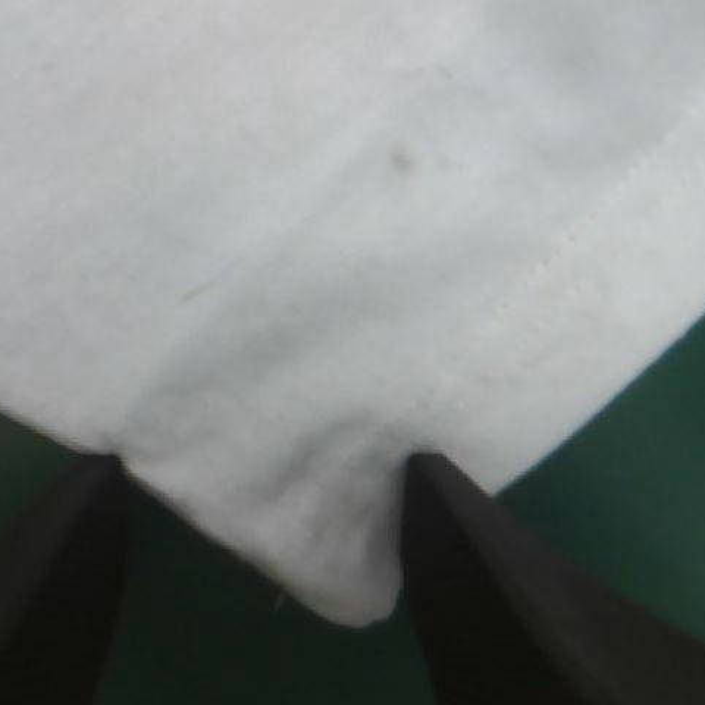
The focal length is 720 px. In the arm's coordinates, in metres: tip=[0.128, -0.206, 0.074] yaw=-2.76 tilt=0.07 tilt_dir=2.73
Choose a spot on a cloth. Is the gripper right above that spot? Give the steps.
Cloth: at (257, 248)
Going straight down, the gripper lands at: (272, 506)
Error right in the image ≈ -0.001 m
Error up in the image ≈ 0.043 m
Image right, in the arm's axes = (cos(yaw), sin(yaw)) = (cos(-2.76), sin(-2.76)) = (-0.928, -0.372)
Image up, in the arm's axes = (-sin(yaw), cos(yaw)) = (0.372, -0.928)
Move = error right × image right + error up × image up = -0.001 × (-0.928, -0.372) + 0.043 × (0.372, -0.928) = (0.017, -0.040) m
Goal = tip + move = (0.128, -0.206) + (0.017, -0.040) = (0.145, -0.246) m
Length of the move = √(0.017² + (-0.040)²) = 0.043 m
Lined up (within 0.02 m)? 0.043 ≥ 0.02, so no
